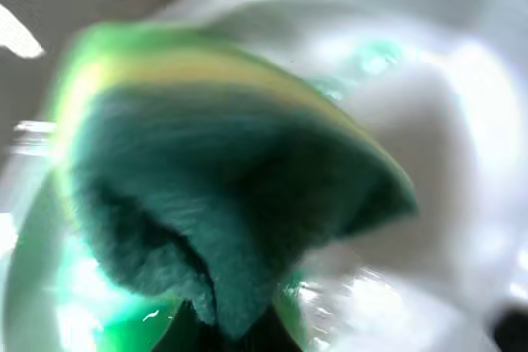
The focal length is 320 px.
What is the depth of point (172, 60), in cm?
7.5
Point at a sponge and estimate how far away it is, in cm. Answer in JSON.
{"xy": [246, 159], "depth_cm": 8.4}
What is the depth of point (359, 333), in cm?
11.6
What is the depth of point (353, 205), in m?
0.096
